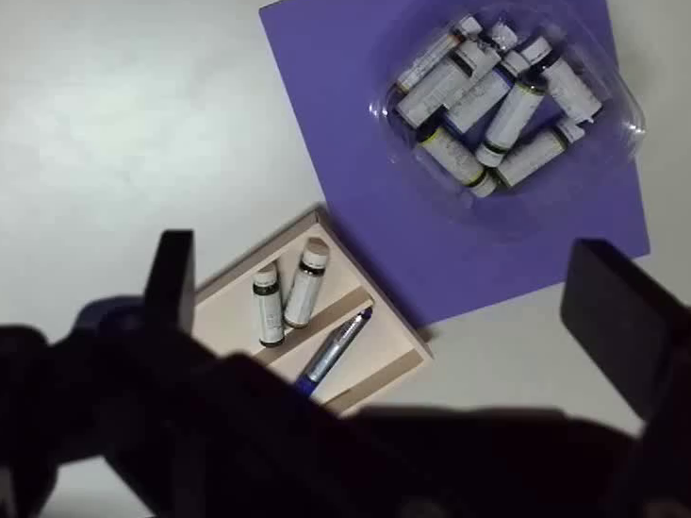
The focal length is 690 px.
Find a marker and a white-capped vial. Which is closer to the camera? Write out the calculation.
Marker: pixel (340, 337), depth ≈ 63.5 cm
White-capped vial: pixel (563, 134), depth ≈ 56.2 cm
Comparison: 56.2 < 63.5
Closer: white-capped vial
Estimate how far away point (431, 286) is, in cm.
63.9
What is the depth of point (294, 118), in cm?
58.1
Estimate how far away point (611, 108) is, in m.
0.566
